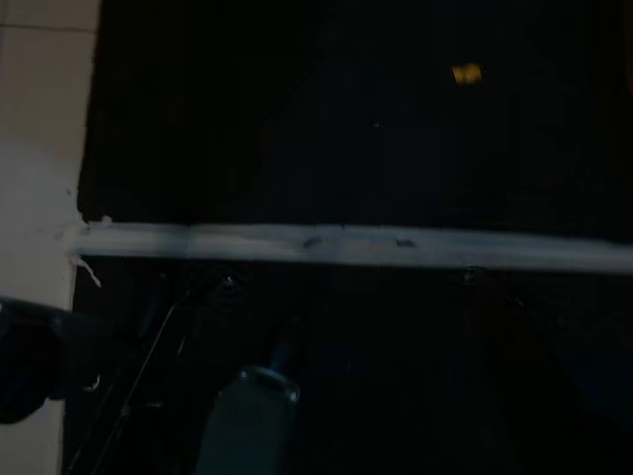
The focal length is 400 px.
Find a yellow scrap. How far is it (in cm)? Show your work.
Position in the image: (466, 72)
Edges: (452, 74), (481, 74)
Apparent size = 481 - 452 = 29 px
Physical size ≈ 4.7 cm
Distance = focal length · physical size / apparent size = 400 · 4.7 / 29 = 64.8 cm
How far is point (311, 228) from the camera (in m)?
0.639
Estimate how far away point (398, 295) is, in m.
0.626
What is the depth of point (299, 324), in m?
0.623
